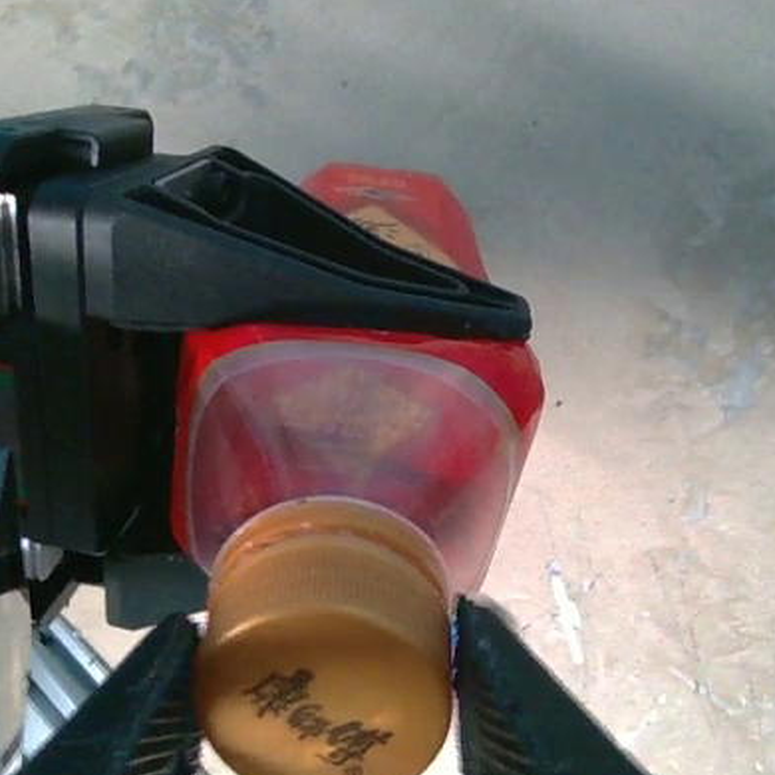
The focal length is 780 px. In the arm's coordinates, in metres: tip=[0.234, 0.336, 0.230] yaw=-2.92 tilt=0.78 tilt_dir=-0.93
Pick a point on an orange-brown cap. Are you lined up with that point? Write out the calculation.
Orange-brown cap: at (324, 690)
Spot straight below the gripper: (328, 652)
Gap right in the picture ≈ 0.004 m
Gap up in the picture ≈ -0.003 m
Picture right, in the arm's axes = (cos(yaw), sin(yaw)) = (cos(-2.92), sin(-2.92)) = (-0.976, -0.220)
Picture up, in the arm's axes = (-sin(yaw), cos(yaw)) = (0.220, -0.976)
Move = gap right * picture right + gap up * picture up = 0.004 * (-0.976, -0.220) + (-0.003) * (0.220, -0.976) = (-0.005, 0.002) m
Goal = tip + move = (0.234, 0.336) + (-0.005, 0.002) = (0.229, 0.338) m
Length of the move = sqrt((-0.005)^2 + 0.002^2) = 0.005 m
Lined up (within 0.02 m)? 0.005 < 0.02, so yes
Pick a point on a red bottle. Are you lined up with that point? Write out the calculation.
Red bottle: at (366, 414)
Spot straight below the gripper: (328, 652)
Gap right in the picture ≈ 0.001 m
Gap up in the picture ≈ 0.032 m
Picture right, in the arm's axes = (cos(yaw), sin(yaw)) = (cos(-2.92), sin(-2.92)) = (-0.976, -0.220)
Picture up, in the arm's axes = (-sin(yaw), cos(yaw)) = (0.220, -0.976)
Move = gap right * picture right + gap up * picture up = 0.001 * (-0.976, -0.220) + 0.032 * (0.220, -0.976) = (0.006, -0.031) m
Goal = tip + move = (0.234, 0.336) + (0.006, -0.031) = (0.240, 0.305) m
Length of the move = sqrt(0.006^2 + (-0.031)^2) = 0.032 m
Lined up (within 0.02 m)? 0.032 >= 0.02, so no
